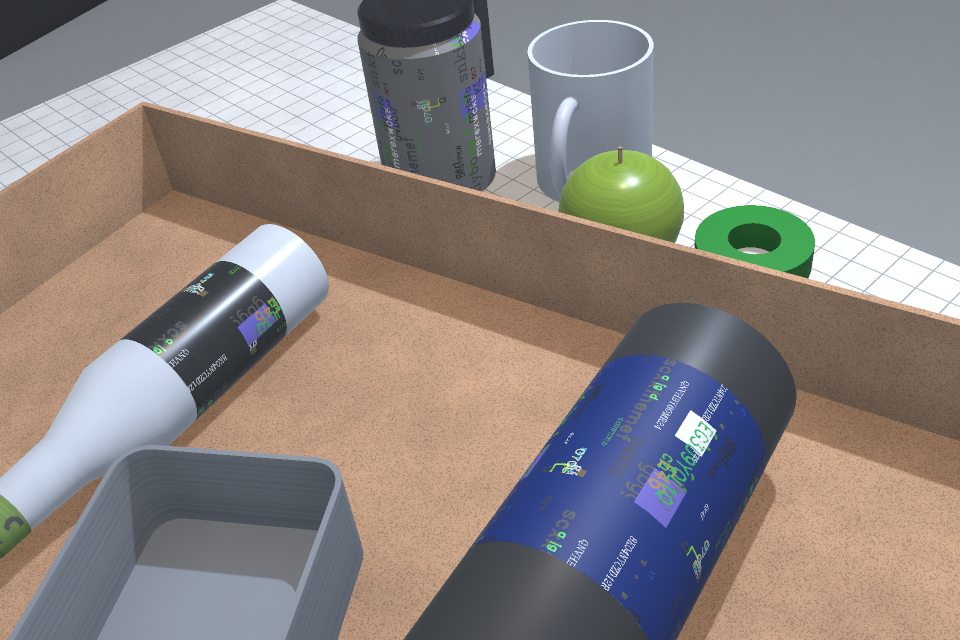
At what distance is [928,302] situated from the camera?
582mm

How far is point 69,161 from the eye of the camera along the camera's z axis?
67.0 centimetres

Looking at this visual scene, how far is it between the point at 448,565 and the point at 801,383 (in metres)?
0.212

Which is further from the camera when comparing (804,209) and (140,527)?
(804,209)

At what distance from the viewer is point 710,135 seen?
231.2cm

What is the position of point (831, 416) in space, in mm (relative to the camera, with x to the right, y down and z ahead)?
(183, 50, 519)

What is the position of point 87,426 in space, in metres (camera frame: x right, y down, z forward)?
(-0.197, 0.054, 0.501)

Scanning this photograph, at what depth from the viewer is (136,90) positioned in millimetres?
896

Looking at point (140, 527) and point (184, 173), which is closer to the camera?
point (140, 527)

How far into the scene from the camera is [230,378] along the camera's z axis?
1.820 feet

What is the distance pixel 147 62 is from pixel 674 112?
1684mm

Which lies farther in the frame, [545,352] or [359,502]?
[545,352]

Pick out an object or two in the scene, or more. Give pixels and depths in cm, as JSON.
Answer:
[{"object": "bottle", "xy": [166, 371], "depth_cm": 52.1}]

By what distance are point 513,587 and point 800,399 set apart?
240 millimetres

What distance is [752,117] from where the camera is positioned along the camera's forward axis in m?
2.354

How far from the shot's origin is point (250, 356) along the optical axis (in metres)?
0.563

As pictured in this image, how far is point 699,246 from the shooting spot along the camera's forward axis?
0.612 meters

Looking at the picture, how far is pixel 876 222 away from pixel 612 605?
6.013 ft
